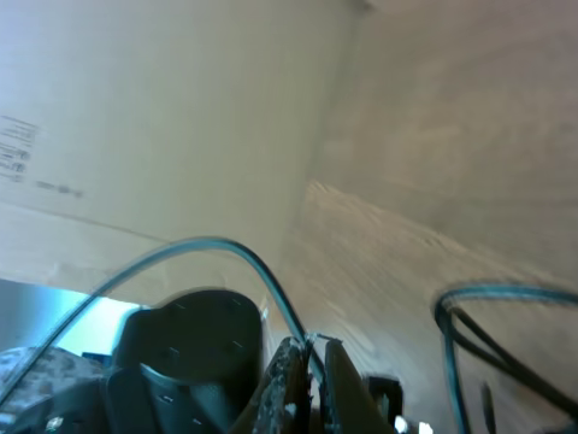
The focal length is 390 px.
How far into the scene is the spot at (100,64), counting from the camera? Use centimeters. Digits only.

74.8

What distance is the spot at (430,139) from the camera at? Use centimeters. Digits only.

47.5

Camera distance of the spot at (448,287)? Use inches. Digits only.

14.9

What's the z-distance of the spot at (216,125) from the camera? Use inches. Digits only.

32.3

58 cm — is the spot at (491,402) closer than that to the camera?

Yep

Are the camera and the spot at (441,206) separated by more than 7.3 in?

Yep

